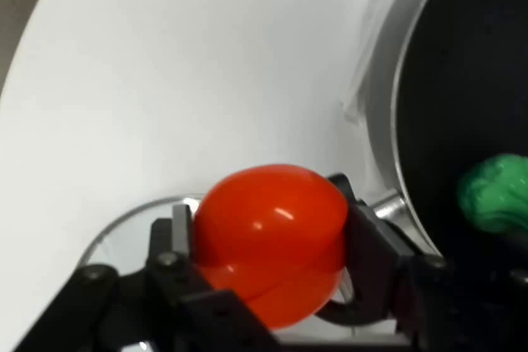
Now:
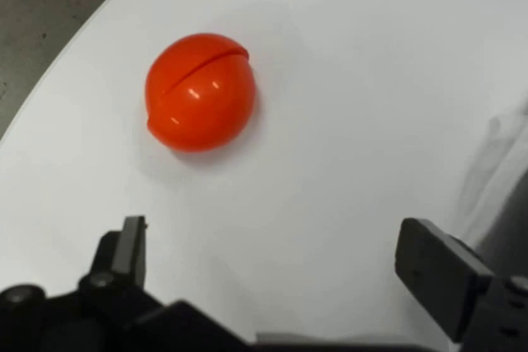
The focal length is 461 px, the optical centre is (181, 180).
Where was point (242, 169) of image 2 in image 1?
[207, 43]
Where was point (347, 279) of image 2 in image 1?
[292, 115]
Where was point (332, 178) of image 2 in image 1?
[273, 39]
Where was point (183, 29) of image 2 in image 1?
out of view
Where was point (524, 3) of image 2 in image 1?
out of view
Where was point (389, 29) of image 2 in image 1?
out of view
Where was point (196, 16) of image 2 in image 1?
out of view
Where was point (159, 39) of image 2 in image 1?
out of view
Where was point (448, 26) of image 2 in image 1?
out of view
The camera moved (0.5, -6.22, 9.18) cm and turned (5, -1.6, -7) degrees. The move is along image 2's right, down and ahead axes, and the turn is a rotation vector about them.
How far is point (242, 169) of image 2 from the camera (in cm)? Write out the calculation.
In image 1: (207, 43)
Lens distortion: small
Corrected for the turn = (207, 43) rotated by (-5, 1.6, 7) degrees = (233, 90)
Parallax in y = 90 - 169 = -79 px
Pixels from centre = 90 - 180 = -90 px
Depth = (focal length * move down - pixels from centre * move ahead) / parallax = (461 * (-6.22) - (-90) * 9.18) / (-79) = (-2867.42 - (-826.2)) / (-79) = -2041.22 / (-79) = 25.8 cm
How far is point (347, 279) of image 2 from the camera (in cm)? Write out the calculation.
In image 1: (292, 115)
Lens distortion: small
Corrected for the turn = (292, 115) rotated by (-5, 1.6, 7) degrees = (310, 170)
Parallax in y = 170 - 279 = -109 px
Pixels from centre = 170 - 180 = -10 px
Depth = (focal length * move down - pixels from centre * move ahead) / parallax = (461 * (-6.22) - (-10) * 9.18) / (-109) = (-2867.42 - (-91.8)) / (-109) = -2775.62 / (-109) = 25.5 cm
